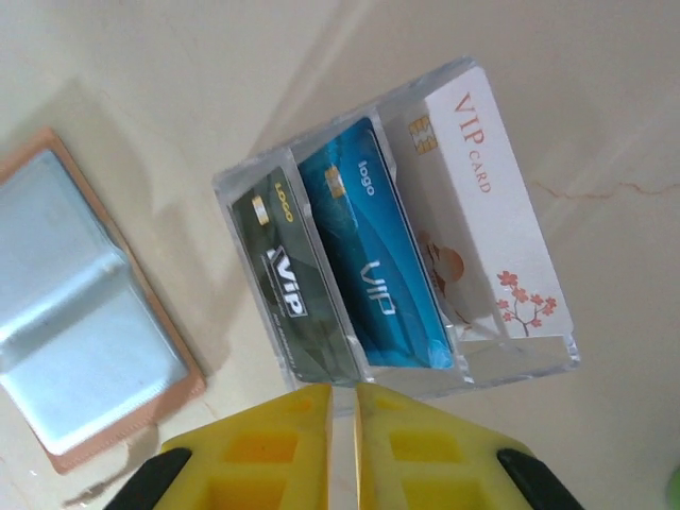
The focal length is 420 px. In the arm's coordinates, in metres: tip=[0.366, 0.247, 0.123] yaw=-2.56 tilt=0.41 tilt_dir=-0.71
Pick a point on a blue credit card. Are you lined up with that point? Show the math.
Blue credit card: pixel (359, 220)
Where the gripper would land: (364, 328)
Gap right in the picture ≈ -0.001 m
Gap up in the picture ≈ 0.042 m
Picture right, in the arm's axes = (cos(yaw), sin(yaw)) = (cos(-2.56), sin(-2.56)) = (-0.836, -0.549)
Picture up, in the arm's axes = (-sin(yaw), cos(yaw)) = (0.549, -0.836)
Move = gap right * picture right + gap up * picture up = -0.001 * (-0.836, -0.549) + 0.042 * (0.549, -0.836) = (0.024, -0.035) m
Goal = tip + move = (0.366, 0.247) + (0.024, -0.035) = (0.390, 0.212) m
Distance to move = sqrt(0.024^2 + (-0.035)^2) = 0.042 m
Lined up (within 0.02 m)? 0.042 >= 0.02, so no
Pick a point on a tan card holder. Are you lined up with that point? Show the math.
Tan card holder: pixel (98, 363)
Where the gripper would land: (364, 328)
Gap right in the picture ≈ -0.138 m
Gap up in the picture ≈ -0.031 m
Picture right, in the arm's axes = (cos(yaw), sin(yaw)) = (cos(-2.56), sin(-2.56)) = (-0.836, -0.549)
Picture up, in the arm's axes = (-sin(yaw), cos(yaw)) = (0.549, -0.836)
Move = gap right * picture right + gap up * picture up = -0.138 * (-0.836, -0.549) + (-0.031) * (0.549, -0.836) = (0.098, 0.102) m
Goal = tip + move = (0.366, 0.247) + (0.098, 0.102) = (0.464, 0.349) m
Distance to move = sqrt(0.098^2 + 0.102^2) = 0.141 m
Lined up (within 0.02 m)? 0.141 >= 0.02, so no
